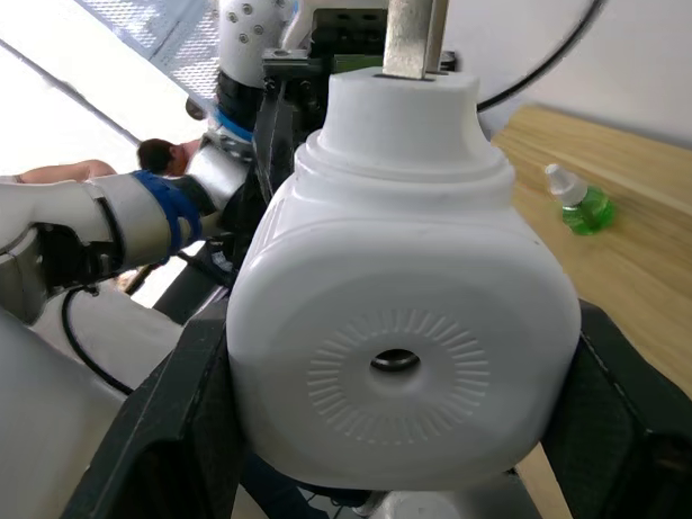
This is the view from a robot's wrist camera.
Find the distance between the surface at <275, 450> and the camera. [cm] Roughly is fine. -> Maybe 8 cm.
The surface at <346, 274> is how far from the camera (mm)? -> It's 64 mm away.
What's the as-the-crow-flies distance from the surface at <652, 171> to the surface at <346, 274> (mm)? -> About 460 mm apart.
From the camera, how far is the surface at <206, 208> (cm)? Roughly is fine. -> 31 cm or so.
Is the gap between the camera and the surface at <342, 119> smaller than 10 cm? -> yes
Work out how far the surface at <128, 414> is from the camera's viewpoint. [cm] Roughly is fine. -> Maybe 6 cm.
